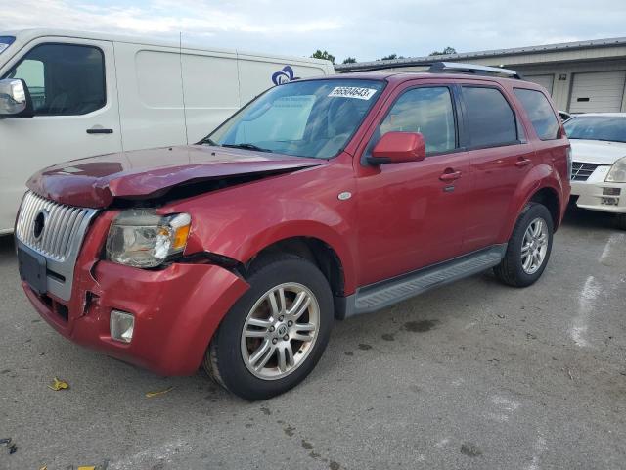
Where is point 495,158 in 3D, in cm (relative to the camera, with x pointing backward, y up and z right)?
(-407, 61, 144)

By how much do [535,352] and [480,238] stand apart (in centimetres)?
100

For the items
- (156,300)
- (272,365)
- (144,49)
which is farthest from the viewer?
(144,49)

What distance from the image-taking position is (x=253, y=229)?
2553 millimetres

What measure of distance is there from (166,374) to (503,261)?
3.22 metres

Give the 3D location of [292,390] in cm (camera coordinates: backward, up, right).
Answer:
(-296, -89, -12)

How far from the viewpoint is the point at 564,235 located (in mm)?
6926

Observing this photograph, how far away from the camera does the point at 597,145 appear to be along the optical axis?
303 inches

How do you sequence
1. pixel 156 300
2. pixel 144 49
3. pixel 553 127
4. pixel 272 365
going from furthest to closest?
pixel 144 49
pixel 553 127
pixel 272 365
pixel 156 300

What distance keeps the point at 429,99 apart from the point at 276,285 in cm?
192

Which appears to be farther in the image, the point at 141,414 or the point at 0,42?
the point at 0,42

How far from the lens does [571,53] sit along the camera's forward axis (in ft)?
62.6

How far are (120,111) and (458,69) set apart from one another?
370 cm

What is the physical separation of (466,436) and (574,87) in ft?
69.2

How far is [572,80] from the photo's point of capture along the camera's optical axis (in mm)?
20188

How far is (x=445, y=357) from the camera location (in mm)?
3393

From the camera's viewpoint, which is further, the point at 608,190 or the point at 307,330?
the point at 608,190

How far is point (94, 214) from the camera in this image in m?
2.45

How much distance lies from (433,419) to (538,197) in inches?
115

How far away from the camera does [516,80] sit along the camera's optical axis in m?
4.75

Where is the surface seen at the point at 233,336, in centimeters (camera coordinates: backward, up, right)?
(-257, -51, -40)

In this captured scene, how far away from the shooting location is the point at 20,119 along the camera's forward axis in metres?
5.00
